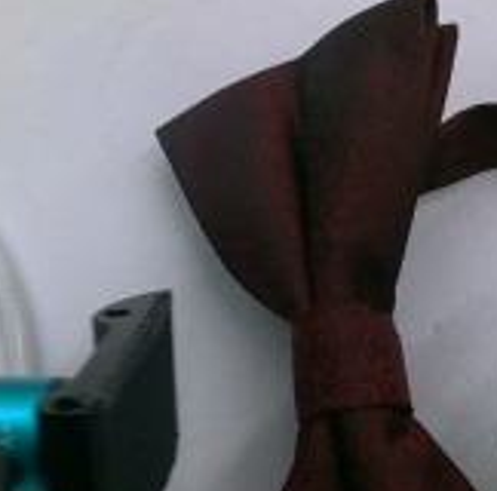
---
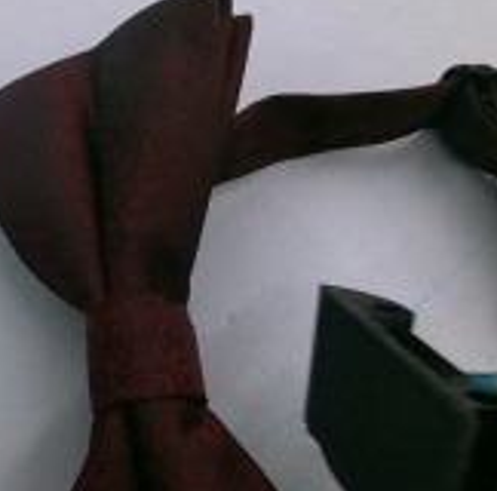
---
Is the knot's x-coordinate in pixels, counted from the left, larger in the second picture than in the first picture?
no
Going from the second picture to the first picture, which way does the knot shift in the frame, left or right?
right
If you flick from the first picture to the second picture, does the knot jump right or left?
left
